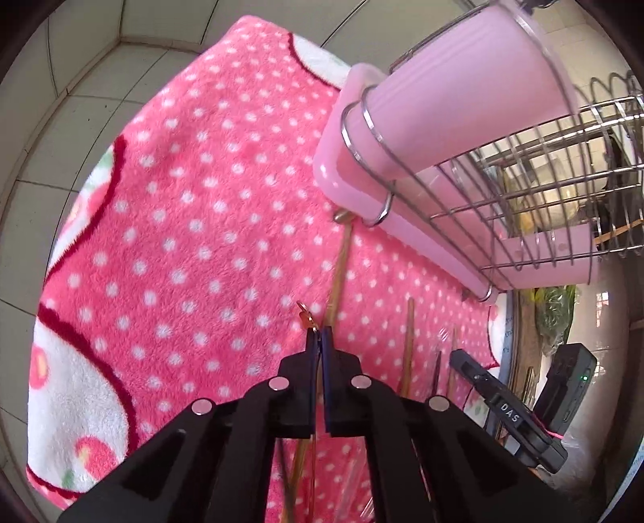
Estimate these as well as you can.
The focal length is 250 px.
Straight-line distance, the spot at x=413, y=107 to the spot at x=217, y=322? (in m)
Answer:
The real-world distance between the spot at x=413, y=107 and the spot at x=217, y=322 is approximately 0.142m.
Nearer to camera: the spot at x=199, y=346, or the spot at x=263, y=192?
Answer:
Of the spot at x=199, y=346 and the spot at x=263, y=192, the shallower in depth is the spot at x=199, y=346.
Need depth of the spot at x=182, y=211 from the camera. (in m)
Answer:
The depth at the spot at x=182, y=211 is 0.113m.
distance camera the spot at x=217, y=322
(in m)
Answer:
Along the camera's viewing axis, the spot at x=217, y=322 is 0.117m out.
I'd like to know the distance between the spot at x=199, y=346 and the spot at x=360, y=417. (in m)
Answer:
Measured point to point, the spot at x=199, y=346 and the spot at x=360, y=417 are 0.085m apart.
